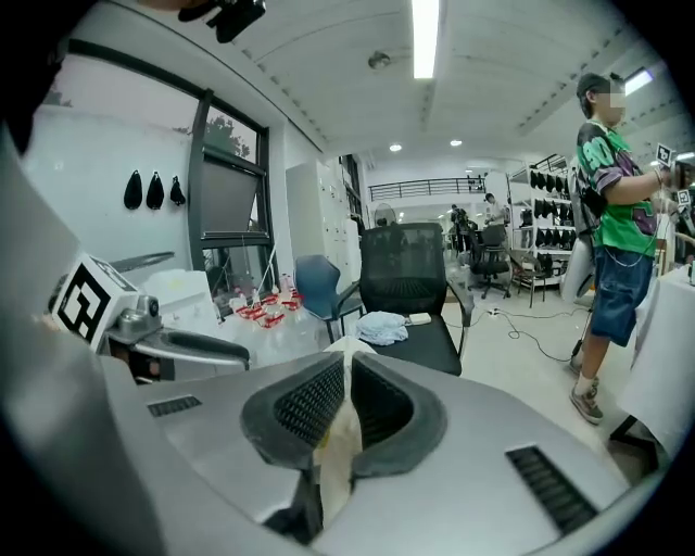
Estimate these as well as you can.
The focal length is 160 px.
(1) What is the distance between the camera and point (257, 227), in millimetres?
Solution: 1789
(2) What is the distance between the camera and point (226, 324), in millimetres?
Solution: 1125
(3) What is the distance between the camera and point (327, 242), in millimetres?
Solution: 1775
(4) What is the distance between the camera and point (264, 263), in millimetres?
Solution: 1952
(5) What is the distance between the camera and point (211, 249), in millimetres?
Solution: 1194
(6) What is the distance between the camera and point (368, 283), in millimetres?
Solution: 946
